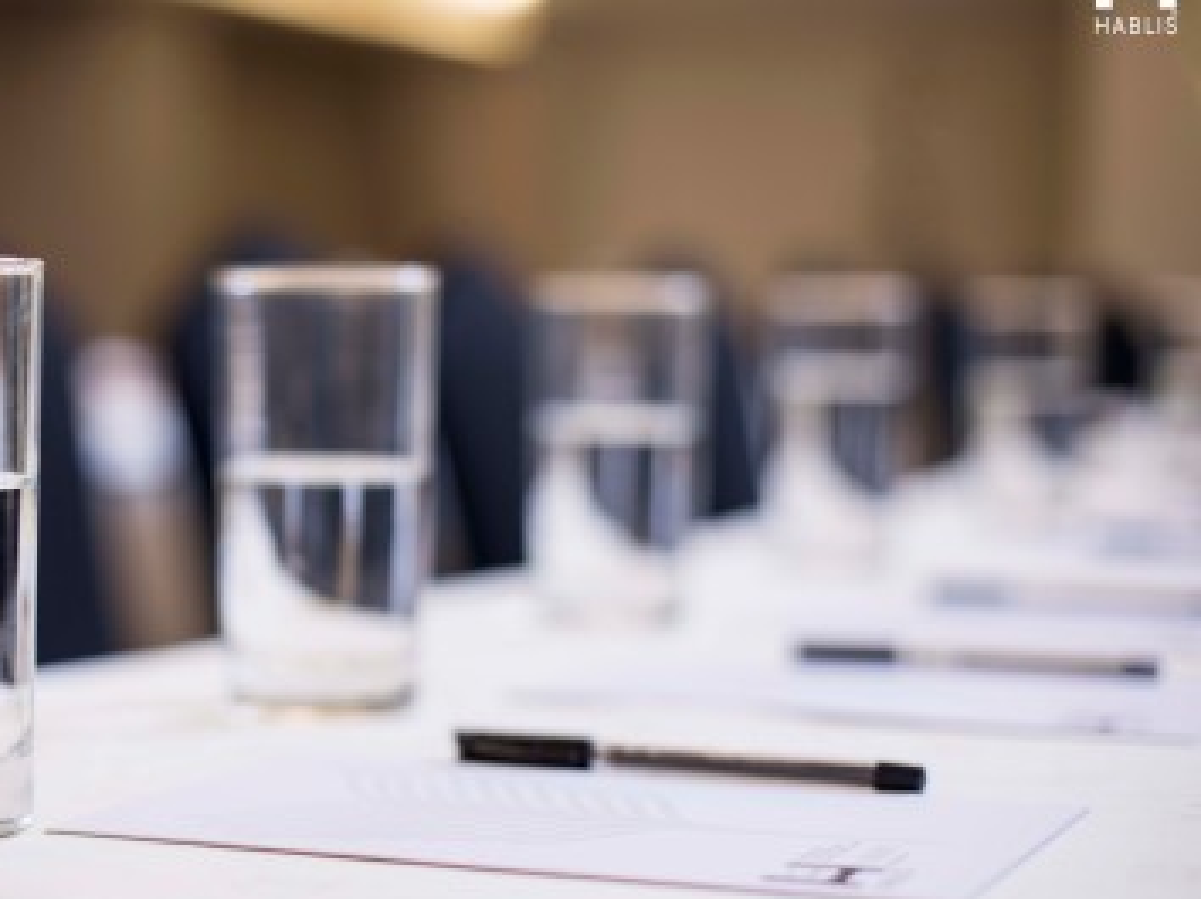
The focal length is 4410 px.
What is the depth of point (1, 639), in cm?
101.3
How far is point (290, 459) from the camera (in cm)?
129.1
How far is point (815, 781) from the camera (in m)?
1.101
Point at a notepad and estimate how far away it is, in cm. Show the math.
Location: (605, 832)
Edge pixels: (66, 822), (1043, 843)
Size in pixels = √((1043 − 66)² + (843 − 822)²) = 977 px
True size ≈ 22.8 cm
Distance from the camera = focal length × true size / size in pixels = 4410 × 22.8 / 977 = 102.9 cm
